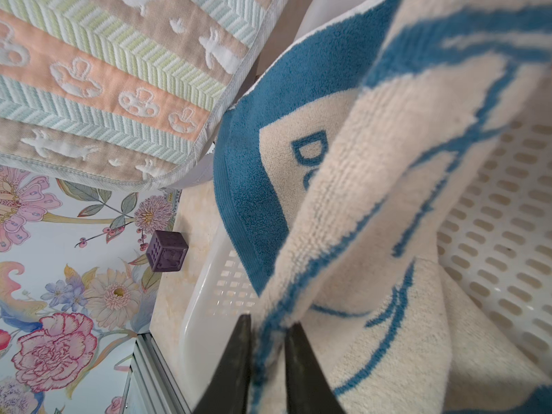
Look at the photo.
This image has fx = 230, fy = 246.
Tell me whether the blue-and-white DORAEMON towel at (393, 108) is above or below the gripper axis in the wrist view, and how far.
up by 8.1 cm
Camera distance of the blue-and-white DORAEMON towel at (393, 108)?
approx. 5.7 cm
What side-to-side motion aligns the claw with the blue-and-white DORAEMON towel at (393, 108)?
right by 3.0 cm
